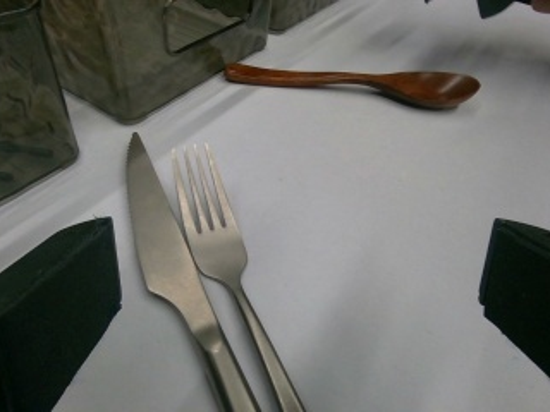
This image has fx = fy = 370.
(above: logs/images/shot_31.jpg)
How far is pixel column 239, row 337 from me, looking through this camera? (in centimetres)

Roughly 14.5 cm

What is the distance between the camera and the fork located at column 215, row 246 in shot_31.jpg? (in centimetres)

Roughly 16.9 cm

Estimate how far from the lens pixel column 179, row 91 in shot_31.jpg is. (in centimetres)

Roughly 23.8 cm

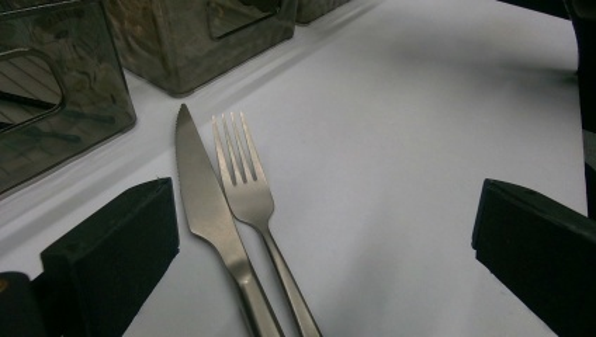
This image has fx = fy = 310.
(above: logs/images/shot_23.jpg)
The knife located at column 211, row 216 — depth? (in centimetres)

Roughly 15.2 cm

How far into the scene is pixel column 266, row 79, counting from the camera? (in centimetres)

Roughly 24.7 cm

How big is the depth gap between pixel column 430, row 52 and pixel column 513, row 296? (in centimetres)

Roughly 16.8 cm

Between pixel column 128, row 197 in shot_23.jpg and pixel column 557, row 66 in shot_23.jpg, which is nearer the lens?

Pixel column 128, row 197 in shot_23.jpg

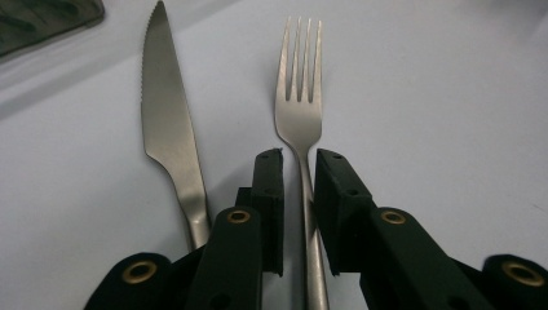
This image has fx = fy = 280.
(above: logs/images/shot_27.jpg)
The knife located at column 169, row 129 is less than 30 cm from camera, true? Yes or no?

Yes

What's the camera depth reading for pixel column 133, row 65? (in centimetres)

Roughly 14.3 cm

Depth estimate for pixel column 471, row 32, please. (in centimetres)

Roughly 19.9 cm

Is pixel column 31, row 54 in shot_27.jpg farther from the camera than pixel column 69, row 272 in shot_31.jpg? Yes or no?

Yes

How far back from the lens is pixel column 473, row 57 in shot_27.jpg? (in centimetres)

Roughly 18.6 cm

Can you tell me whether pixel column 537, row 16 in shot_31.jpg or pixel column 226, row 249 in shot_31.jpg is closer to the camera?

Pixel column 226, row 249 in shot_31.jpg

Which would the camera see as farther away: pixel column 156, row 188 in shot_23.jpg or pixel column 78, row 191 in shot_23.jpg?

Pixel column 78, row 191 in shot_23.jpg

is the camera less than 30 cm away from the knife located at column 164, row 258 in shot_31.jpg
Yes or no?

Yes

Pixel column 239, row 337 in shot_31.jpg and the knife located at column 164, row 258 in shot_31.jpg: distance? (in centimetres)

Roughly 4.6 cm

